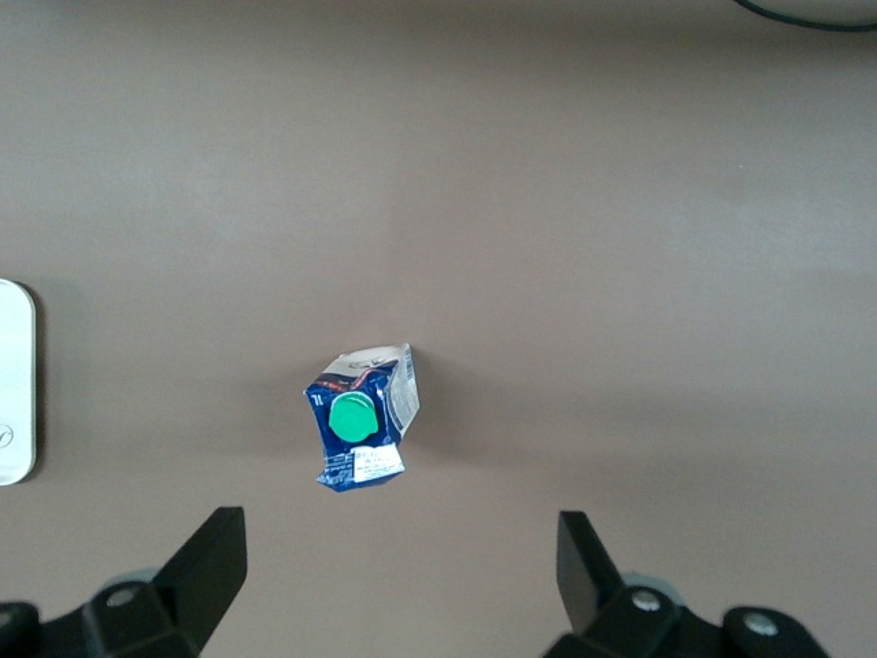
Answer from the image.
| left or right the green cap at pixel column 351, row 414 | left |
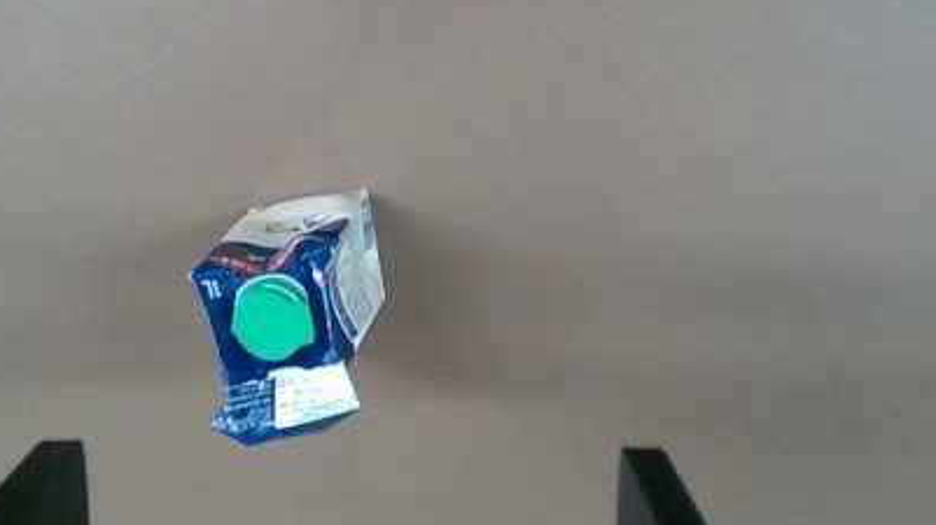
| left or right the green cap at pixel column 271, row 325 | left |
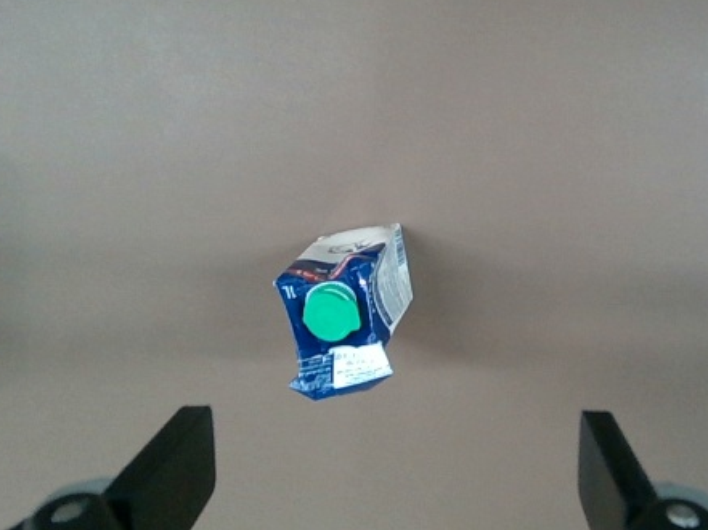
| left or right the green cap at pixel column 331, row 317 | left |
